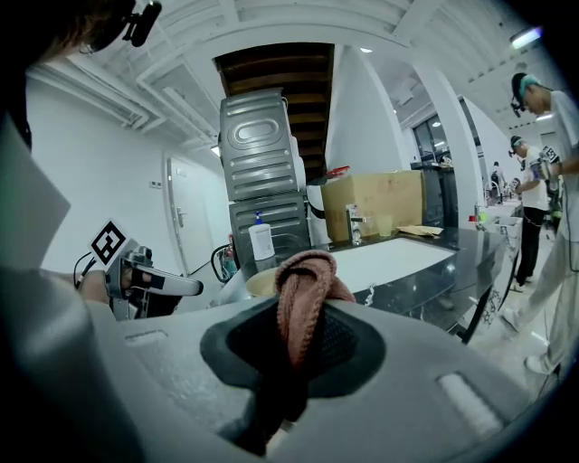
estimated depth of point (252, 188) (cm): 86
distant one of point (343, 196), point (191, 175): point (191, 175)
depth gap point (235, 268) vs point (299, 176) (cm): 63
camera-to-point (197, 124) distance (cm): 161
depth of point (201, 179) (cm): 264
